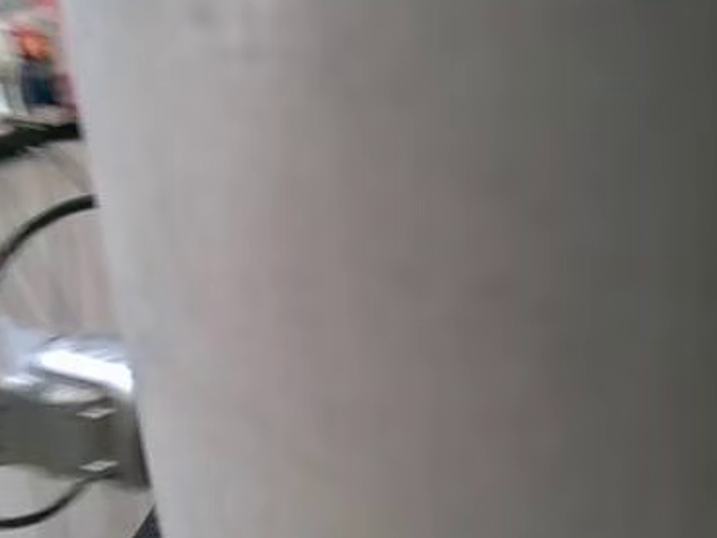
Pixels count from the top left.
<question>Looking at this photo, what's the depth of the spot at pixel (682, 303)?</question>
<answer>5.0 centimetres</answer>
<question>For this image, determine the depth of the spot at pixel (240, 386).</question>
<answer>5.5 centimetres</answer>
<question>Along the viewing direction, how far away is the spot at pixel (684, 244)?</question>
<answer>4.9 centimetres</answer>
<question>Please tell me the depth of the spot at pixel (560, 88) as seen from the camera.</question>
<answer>4.7 centimetres</answer>
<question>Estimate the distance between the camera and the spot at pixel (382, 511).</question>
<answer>5.3 centimetres</answer>
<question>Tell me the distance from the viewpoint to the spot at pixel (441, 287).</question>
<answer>5.0 centimetres</answer>
